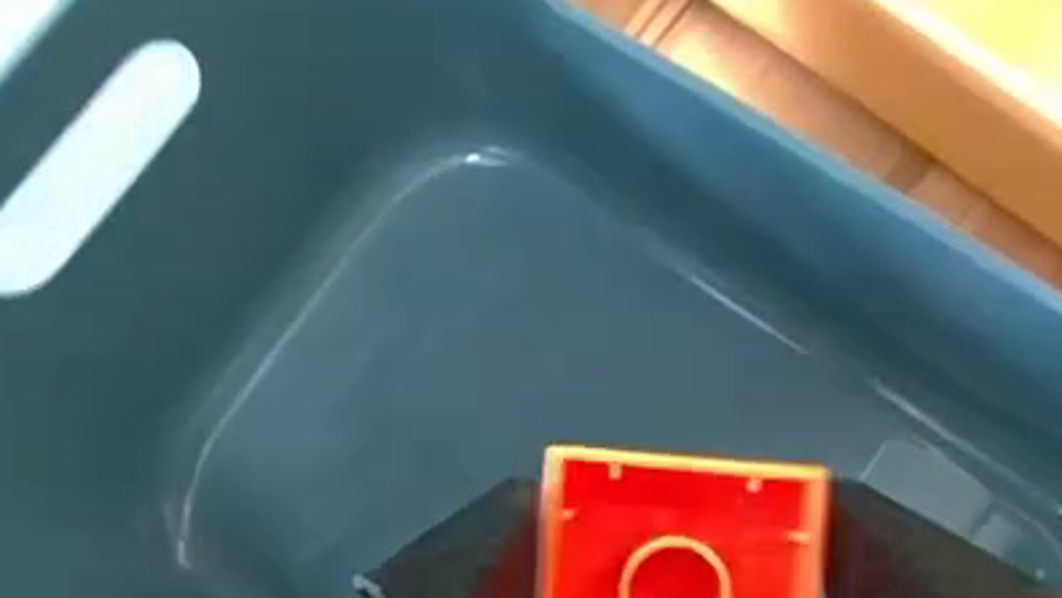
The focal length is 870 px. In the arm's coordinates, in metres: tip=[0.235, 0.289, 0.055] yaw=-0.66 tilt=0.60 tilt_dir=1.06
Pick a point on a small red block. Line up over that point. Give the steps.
Small red block: at (679, 534)
Going straight down, the gripper lands at: (692, 524)
Offset right in the image ≈ -0.002 m
Offset up in the image ≈ -0.001 m
Image right, in the arm's axes = (cos(yaw), sin(yaw)) = (cos(-0.66), sin(-0.66)) = (0.790, -0.613)
Image up, in the arm's axes = (-sin(yaw), cos(yaw)) = (0.613, 0.790)
Move = offset right × image right + offset up × image up = -0.002 × (0.790, -0.613) + (-0.001) × (0.613, 0.790) = (-0.002, 0.000) m
Goal = tip + move = (0.235, 0.289) + (-0.002, 0.000) = (0.233, 0.289) m
Length of the move = √((-0.002)² + 0.000²) = 0.002 m
Lined up before the move (within 0.02 m)? 0.002 < 0.02, so yes
